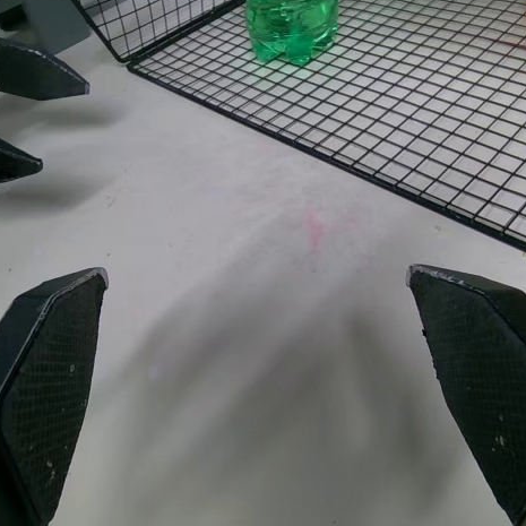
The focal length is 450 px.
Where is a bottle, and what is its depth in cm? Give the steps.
Location: (291, 16)
Edge pixels: (248, 24), (336, 24)
Size in the image = 336 - 248 = 88 px
True size: about 5.9 cm
Depth = focal length * true size / size in the image = 450 * 5.9 / 88 = 30.2 cm
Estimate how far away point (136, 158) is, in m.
0.255
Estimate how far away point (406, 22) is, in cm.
30.8
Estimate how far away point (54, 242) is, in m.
0.218
